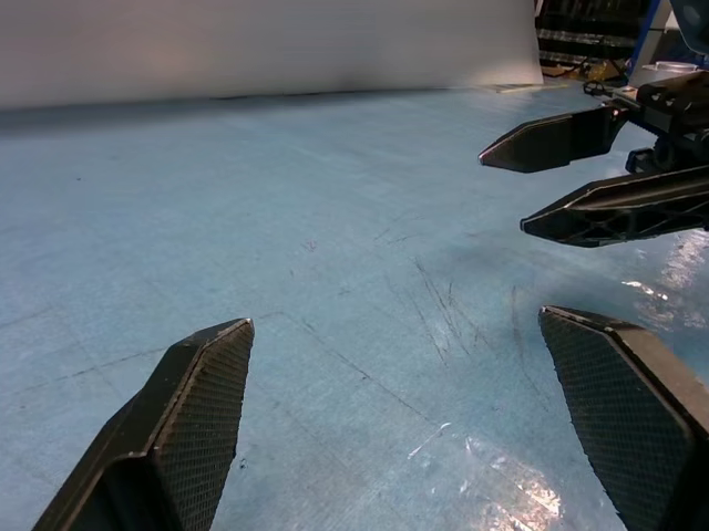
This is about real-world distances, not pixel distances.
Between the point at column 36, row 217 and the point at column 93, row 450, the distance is 247 mm.
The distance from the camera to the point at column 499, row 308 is 215 mm.
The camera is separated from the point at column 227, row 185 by 320 mm.
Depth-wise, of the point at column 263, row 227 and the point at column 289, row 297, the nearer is the point at column 289, row 297.
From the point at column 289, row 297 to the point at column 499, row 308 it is 103 mm.
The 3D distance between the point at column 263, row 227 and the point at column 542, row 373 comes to 174 mm.
